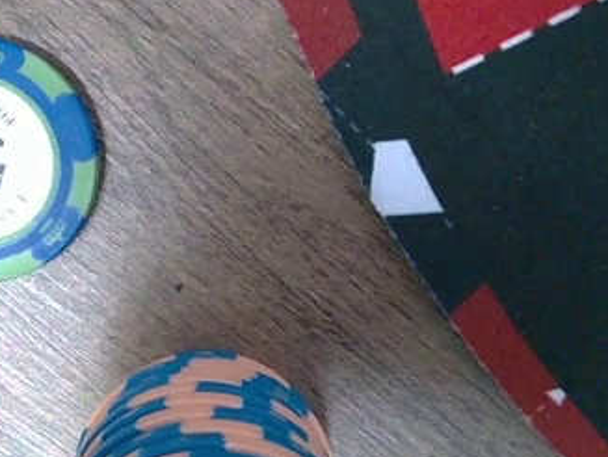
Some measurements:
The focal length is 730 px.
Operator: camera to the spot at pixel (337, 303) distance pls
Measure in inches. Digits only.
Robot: 4.8
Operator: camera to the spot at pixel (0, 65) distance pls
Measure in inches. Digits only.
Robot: 4.3
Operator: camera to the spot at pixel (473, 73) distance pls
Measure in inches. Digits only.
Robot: 4.5
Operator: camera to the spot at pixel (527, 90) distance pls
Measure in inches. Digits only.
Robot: 4.5
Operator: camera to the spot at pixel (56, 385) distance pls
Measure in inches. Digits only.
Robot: 4.8
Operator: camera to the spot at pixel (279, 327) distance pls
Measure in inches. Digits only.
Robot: 4.8
